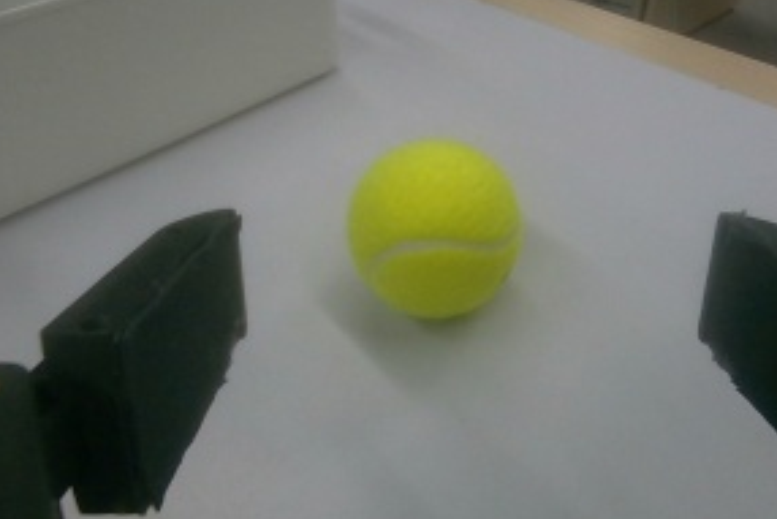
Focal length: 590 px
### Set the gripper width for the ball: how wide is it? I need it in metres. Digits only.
0.063

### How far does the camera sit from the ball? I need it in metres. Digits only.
0.199

